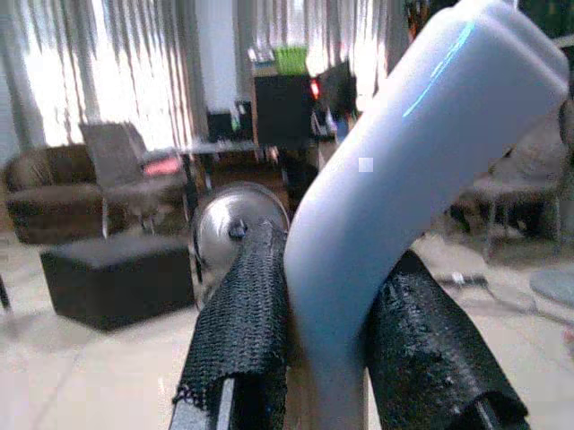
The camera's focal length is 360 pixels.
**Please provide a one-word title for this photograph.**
Grasp

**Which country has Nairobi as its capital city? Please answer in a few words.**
Kenya, in East Africa

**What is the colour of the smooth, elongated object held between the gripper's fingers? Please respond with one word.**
White

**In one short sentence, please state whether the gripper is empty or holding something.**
The gripper is holding an object between its fingers.

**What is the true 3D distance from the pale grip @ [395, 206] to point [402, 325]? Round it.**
2 cm

